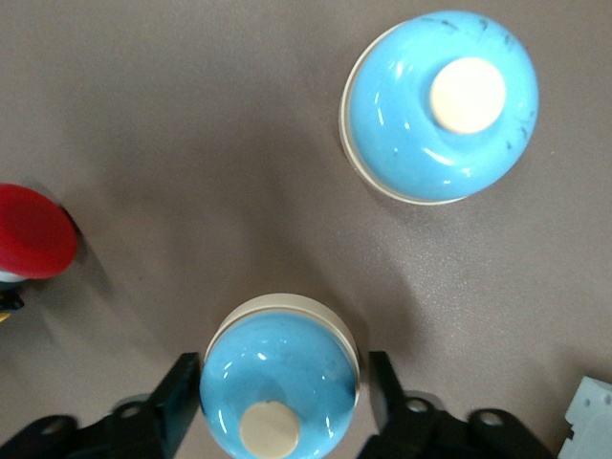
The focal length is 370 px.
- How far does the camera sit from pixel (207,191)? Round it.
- around 0.15 m
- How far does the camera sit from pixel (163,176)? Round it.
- around 0.15 m
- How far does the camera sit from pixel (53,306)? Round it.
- around 0.16 m
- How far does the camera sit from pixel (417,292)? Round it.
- around 0.15 m
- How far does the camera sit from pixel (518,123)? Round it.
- around 0.11 m
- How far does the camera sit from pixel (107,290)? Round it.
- around 0.16 m
